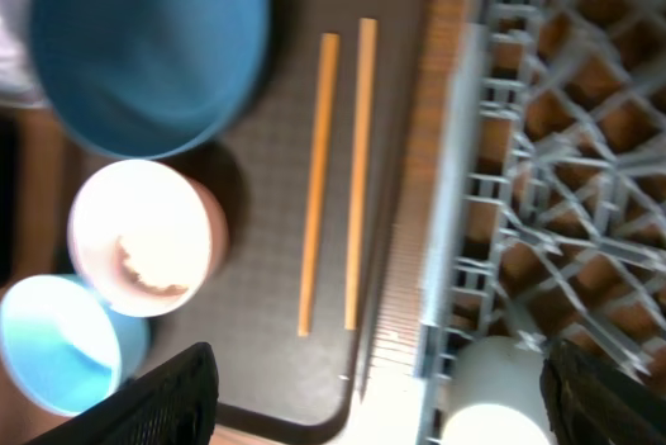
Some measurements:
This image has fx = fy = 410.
Where do I need to move, side to side and up and down, to be pointing at the dark brown serving tray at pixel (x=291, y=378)? Answer in centimeters.
Answer:
left by 7.0 and down by 18.8
Align with the light blue bowl at pixel (x=71, y=346): left or right?
Answer:
left
how much further does the gripper need to advance to be level with the light blue bowl at pixel (x=71, y=346)
Answer in centimeters. Leave out the unit.
Answer:
22.2
How much farther forward along the gripper's pointing direction is the dark brown serving tray than the fingertips? Answer in centimeters. Leave out the unit.
Answer:
18.8
